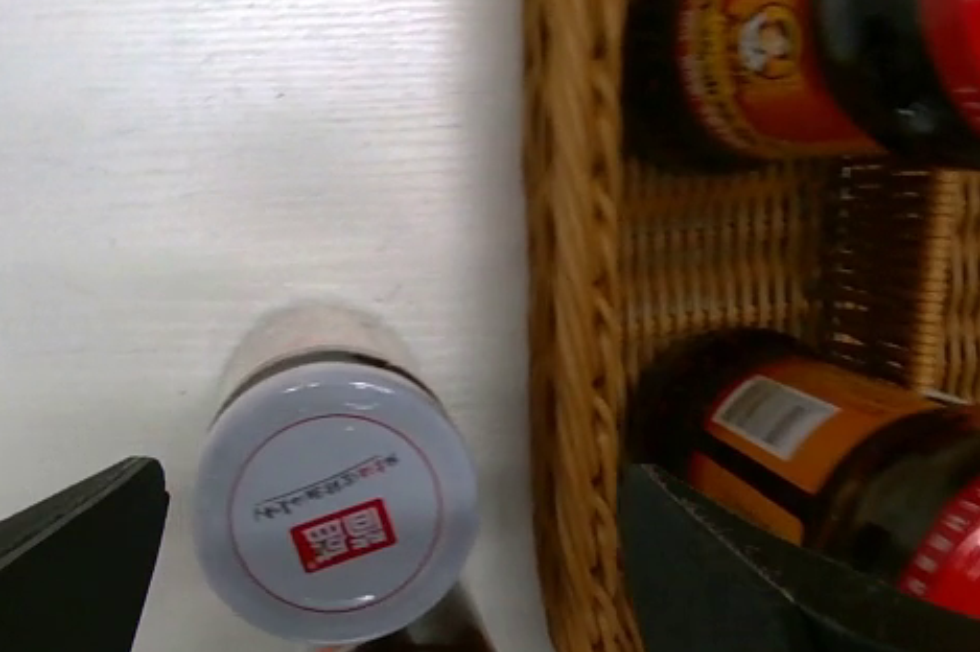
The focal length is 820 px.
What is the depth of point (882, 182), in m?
0.235
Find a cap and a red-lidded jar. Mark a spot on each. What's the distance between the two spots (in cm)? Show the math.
Cap: at (337, 494), depth ≈ 17.0 cm
Red-lidded jar: at (918, 15), depth ≈ 12.3 cm
Difference in the image plane ≈ 12.1 cm
Depth difference = 17.0 − 12.3 = 4.7 cm
Straight-line distance = √(difference in the image plane² + depth difference²) = √(12.1² + 4.7²) = 13.0 cm
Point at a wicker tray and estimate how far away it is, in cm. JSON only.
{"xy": [926, 295], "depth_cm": 21.8}
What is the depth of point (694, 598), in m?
0.108
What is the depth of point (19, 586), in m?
0.099
